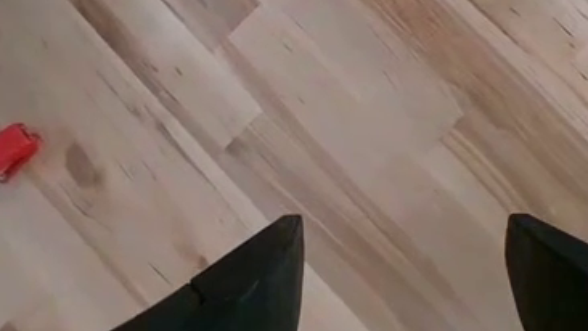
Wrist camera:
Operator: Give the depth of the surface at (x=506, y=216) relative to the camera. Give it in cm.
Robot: The depth is 28.3 cm.
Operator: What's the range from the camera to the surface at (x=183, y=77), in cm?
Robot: The camera is 33.5 cm from the surface at (x=183, y=77).
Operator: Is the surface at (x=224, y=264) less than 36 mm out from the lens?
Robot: No
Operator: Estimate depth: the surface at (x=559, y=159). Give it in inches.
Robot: It's roughly 10.9 in from the lens.
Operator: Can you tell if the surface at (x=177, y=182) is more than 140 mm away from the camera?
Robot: Yes
